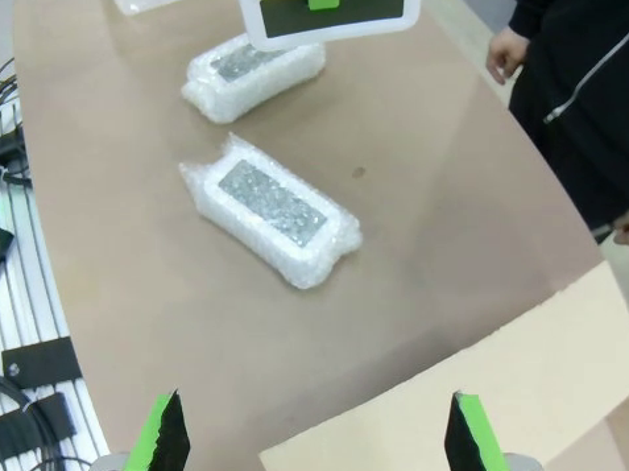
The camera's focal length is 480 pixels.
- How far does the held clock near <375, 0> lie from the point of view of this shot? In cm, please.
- Approx. 32.5 cm
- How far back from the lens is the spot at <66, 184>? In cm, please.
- Approx. 50.7 cm
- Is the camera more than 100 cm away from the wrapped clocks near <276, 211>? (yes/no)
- No
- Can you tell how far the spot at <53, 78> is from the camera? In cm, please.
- Approx. 57.1 cm
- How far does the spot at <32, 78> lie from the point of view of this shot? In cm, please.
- Approx. 57.1 cm
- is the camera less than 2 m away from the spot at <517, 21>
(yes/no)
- Yes
